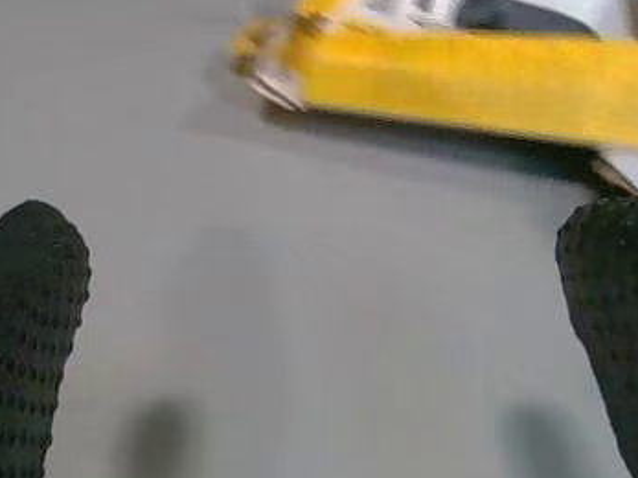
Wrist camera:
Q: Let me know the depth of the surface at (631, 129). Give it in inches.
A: The camera is 8.1in from the surface at (631, 129).
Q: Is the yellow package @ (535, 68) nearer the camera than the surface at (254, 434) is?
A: nope
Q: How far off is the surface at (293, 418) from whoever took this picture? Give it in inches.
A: Looks like 6.2in.
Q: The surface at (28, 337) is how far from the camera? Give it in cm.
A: Maybe 7.6cm.
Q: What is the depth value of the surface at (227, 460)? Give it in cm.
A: It's 14.8cm away.
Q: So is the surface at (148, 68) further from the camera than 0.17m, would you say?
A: yep
